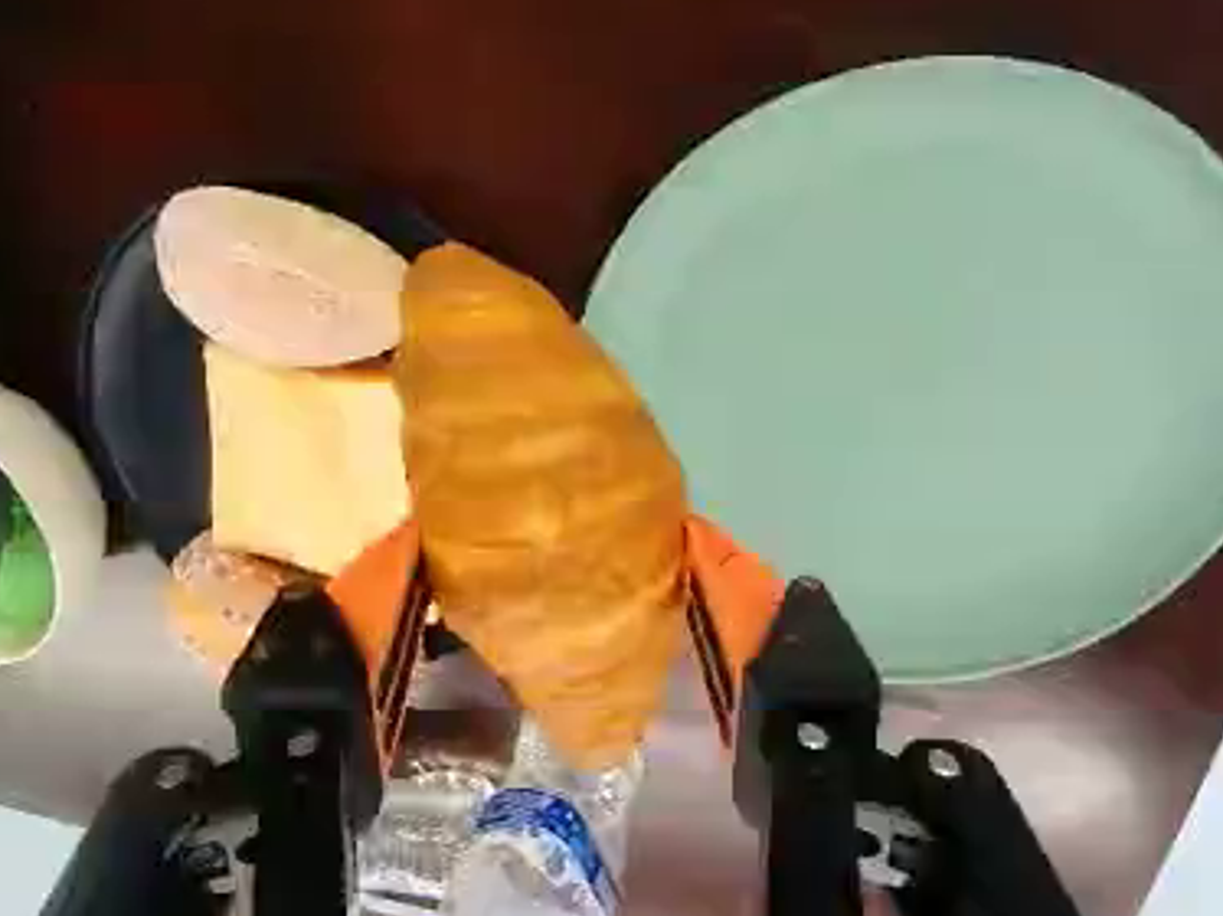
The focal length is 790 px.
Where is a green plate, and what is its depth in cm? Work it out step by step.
Location: (949, 322)
Edge pixels: (742, 118), (1191, 566)
Apparent size = √((1191 − 742)² + (566 − 118)²) = 634 px
Actual size ≈ 24.4 cm
Distance from the camera = focal length × actual size ÷ apparent size = 790 × 24.4 ÷ 634 = 30.4 cm
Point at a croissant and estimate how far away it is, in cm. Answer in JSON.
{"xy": [541, 469], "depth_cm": 16.5}
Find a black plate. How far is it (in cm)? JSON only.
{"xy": [142, 348], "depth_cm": 38.5}
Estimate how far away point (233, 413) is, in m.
0.349
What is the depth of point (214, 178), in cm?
35.0
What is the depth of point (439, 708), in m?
0.445
